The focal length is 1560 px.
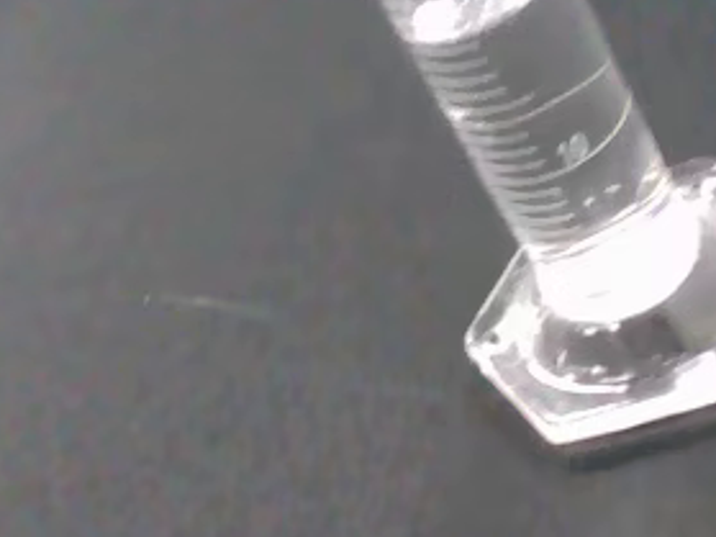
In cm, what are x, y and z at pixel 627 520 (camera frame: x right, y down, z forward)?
(4.0, 3.8, 23.1)

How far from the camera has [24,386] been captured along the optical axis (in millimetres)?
337

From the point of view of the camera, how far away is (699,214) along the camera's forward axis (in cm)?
25.2

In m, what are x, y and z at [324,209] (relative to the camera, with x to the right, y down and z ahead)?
(-0.007, -0.012, 0.330)

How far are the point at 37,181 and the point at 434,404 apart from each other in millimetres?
167

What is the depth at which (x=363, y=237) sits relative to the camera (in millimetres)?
316

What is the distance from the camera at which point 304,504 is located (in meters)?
0.27

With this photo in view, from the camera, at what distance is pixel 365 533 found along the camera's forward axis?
25.6 cm

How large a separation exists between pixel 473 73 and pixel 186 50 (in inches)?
8.10

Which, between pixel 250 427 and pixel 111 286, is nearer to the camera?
pixel 250 427

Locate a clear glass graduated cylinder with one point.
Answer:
[483, 24]

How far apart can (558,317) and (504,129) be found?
4.1cm

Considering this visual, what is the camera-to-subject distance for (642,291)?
0.24 meters

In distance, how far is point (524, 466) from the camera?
0.25 m

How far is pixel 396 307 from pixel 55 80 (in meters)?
0.18

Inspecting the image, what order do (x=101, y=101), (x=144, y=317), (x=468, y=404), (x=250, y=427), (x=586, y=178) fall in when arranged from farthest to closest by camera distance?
(x=101, y=101) > (x=144, y=317) > (x=250, y=427) > (x=468, y=404) > (x=586, y=178)

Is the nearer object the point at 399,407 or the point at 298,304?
the point at 399,407

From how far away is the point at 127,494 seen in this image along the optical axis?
0.29 metres
